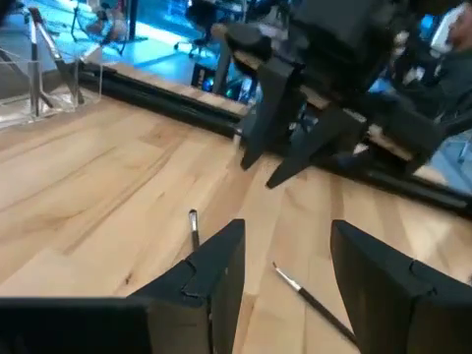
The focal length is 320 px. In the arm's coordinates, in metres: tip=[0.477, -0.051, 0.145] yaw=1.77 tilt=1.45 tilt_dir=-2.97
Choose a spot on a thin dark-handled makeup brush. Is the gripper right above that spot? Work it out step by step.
Thin dark-handled makeup brush: pixel (300, 289)
Going straight down, the gripper lands: below the picture
Error right in the picture ≈ 0.060 m
Error up in the picture ≈ 0.125 m
Picture right, in the arm's axes = (cos(yaw), sin(yaw)) = (cos(1.77), sin(1.77)) = (-0.198, 0.980)
Picture up, in the arm's axes = (-sin(yaw), cos(yaw)) = (-0.980, -0.198)
Move = error right * picture right + error up * picture up = 0.060 * (-0.198, 0.980) + 0.125 * (-0.980, -0.198) = (-0.134, 0.034) m
New position = tip + move = (0.477, -0.051) + (-0.134, 0.034) = (0.343, -0.017) m
Length of the move = sqrt((-0.134)^2 + 0.034^2) = 0.138 m
Lined up (within 0.02 m)? 0.138 >= 0.02, so no
